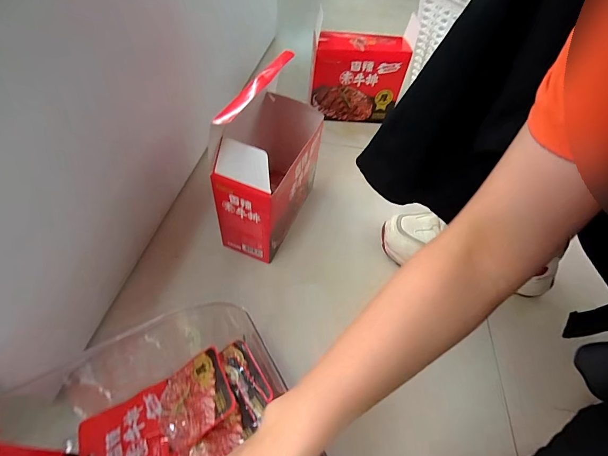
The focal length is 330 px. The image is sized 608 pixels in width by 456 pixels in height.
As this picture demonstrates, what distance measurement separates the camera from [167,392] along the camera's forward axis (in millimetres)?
343

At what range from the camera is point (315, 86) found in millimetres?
652

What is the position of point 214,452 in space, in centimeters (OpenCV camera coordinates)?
(-8.2, 20.6, 30.6)

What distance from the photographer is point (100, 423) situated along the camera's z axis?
1.084 ft

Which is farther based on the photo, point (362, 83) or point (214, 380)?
point (362, 83)

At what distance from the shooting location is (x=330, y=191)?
1.973 feet

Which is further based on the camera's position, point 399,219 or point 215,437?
point 399,219

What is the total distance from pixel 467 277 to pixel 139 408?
335 millimetres

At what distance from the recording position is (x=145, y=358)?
0.366 m

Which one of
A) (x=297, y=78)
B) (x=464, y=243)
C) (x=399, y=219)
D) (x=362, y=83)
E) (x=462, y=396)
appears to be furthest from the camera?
(x=297, y=78)

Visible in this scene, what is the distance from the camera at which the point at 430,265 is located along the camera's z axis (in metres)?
0.262

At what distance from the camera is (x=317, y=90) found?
65.6cm

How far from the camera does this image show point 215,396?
32.4 cm

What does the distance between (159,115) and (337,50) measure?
1.208 ft

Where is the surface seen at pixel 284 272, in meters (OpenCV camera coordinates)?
(-0.032, 0.071, 0.529)

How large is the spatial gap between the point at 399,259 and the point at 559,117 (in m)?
0.317

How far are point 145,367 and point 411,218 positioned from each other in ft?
1.316

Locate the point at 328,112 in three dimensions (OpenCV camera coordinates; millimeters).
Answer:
(50, -241, 692)

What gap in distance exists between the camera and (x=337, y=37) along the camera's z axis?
63.3 centimetres

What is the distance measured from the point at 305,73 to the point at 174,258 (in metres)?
0.680

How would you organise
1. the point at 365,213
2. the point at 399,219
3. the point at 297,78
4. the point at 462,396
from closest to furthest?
the point at 462,396 → the point at 399,219 → the point at 365,213 → the point at 297,78

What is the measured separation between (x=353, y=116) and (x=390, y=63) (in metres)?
0.123

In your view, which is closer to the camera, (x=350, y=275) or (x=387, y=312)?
(x=387, y=312)
